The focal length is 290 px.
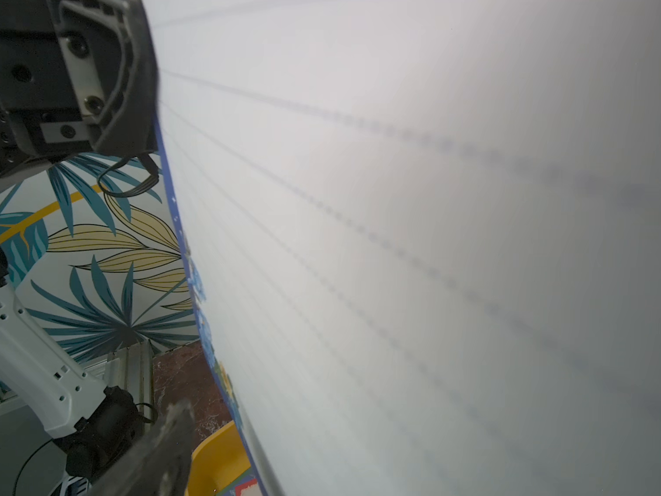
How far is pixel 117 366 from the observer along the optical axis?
65.4 cm

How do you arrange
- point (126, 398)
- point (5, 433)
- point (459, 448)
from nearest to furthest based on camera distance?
point (459, 448) → point (126, 398) → point (5, 433)

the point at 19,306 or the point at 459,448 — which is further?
the point at 19,306

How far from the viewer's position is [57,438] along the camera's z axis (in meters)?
0.367

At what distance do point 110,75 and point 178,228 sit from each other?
71mm

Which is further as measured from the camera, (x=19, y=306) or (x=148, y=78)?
(x=19, y=306)

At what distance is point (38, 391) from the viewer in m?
0.347

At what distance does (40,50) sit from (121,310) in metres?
0.693

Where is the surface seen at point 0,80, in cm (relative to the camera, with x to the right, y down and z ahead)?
(-14.1, -6.7, 11.7)

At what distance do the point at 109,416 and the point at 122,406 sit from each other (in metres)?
0.019

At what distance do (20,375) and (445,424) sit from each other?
0.501 metres

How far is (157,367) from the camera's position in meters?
0.648

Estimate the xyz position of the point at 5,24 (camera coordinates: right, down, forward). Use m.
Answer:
(-0.131, -0.084, 0.110)

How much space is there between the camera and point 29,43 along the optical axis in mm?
119

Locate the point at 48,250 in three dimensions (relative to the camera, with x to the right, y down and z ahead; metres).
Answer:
(-0.564, 0.004, 0.559)

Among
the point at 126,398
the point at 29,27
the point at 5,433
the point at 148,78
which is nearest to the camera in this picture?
the point at 148,78

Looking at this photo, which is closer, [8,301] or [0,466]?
[8,301]

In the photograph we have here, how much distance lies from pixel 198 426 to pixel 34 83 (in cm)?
55.8

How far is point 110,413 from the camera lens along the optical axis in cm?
39.5

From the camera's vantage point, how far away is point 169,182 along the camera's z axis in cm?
11.3

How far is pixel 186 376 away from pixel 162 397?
0.184 ft

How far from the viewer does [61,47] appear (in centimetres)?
12.4

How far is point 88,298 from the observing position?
0.626m
